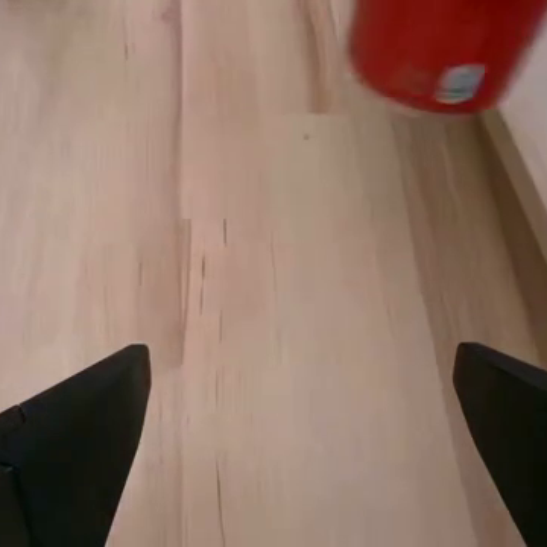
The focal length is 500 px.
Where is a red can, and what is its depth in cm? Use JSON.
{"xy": [436, 47], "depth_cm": 15.6}
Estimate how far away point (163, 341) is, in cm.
21.0
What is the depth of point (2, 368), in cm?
19.9
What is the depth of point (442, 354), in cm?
21.7
